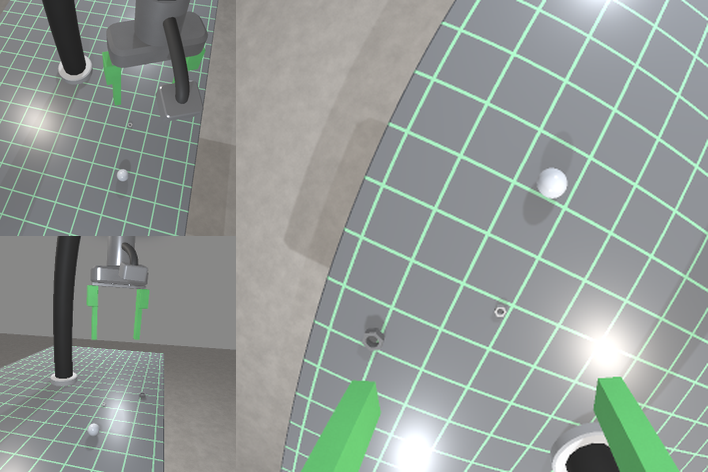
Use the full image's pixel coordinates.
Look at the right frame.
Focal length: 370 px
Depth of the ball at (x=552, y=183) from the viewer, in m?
about 0.286 meters
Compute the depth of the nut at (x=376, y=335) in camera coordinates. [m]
about 0.329 meters
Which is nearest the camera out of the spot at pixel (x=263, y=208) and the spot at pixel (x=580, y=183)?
the spot at pixel (x=580, y=183)
